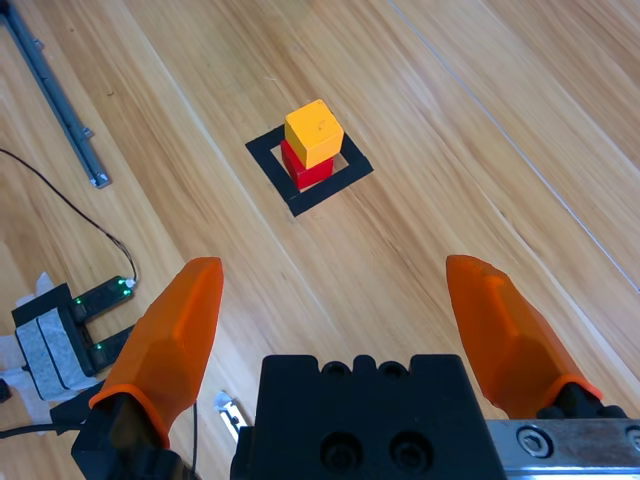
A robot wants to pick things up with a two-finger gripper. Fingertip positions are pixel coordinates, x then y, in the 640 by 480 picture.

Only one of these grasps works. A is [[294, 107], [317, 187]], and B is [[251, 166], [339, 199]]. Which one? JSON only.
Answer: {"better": "A", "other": "misses"}

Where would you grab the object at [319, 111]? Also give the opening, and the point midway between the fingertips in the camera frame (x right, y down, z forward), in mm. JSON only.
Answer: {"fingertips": [[272, 153], [353, 133]], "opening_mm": 82, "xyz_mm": [-6, -102, 381]}

